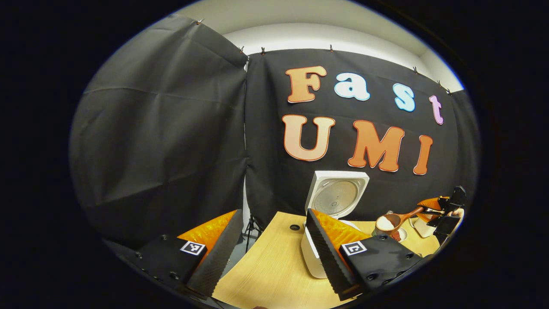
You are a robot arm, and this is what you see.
[request] i need the depth for the raised lid near [338, 194]
[reply] 17.3 in
[request] Depth of the spot at pixel [276, 204] from the viewer?
[reply] 40.3 in
[request] Along the optical axis, what's the offset from the spot at pixel [363, 164] to the spot at pixel [298, 191]?
[reply] 7.5 in
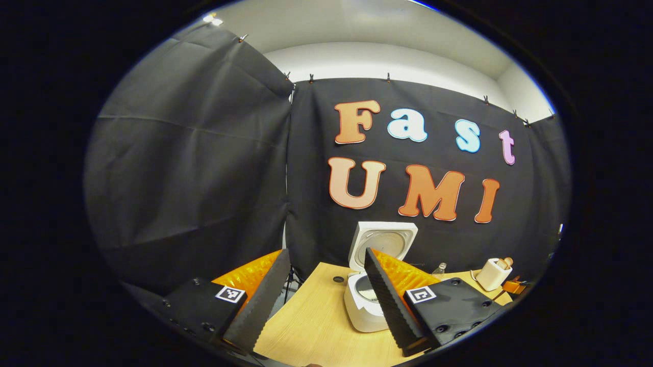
[request] i need the depth for the spot at pixel [341, 110]
[reply] 36.2 in
[request] Depth of the spot at pixel [361, 169] from the viewer?
[reply] 34.1 in
[request] Along the optical axis, what's the offset from the spot at pixel [260, 139] to the spot at pixel [320, 154]?
[reply] 8.5 in
